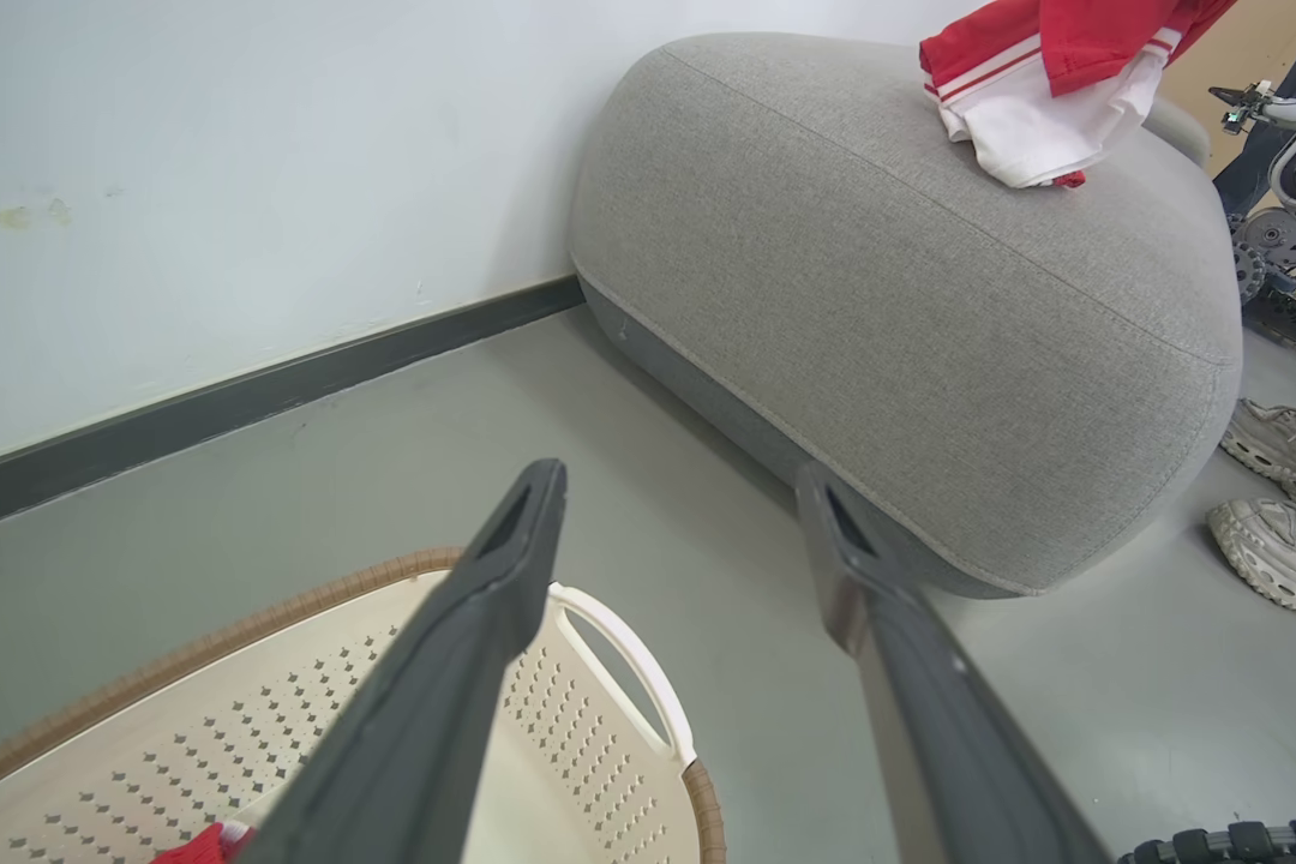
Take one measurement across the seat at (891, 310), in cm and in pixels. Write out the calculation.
Real size ≈ 53.5 cm
Edges: (571, 235), (1238, 392)
Apparent size = √((1238 - 571)² + (392 - 235)²) = 685 px
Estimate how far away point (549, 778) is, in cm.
36.1
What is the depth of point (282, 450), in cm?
46.3
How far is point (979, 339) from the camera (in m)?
0.382
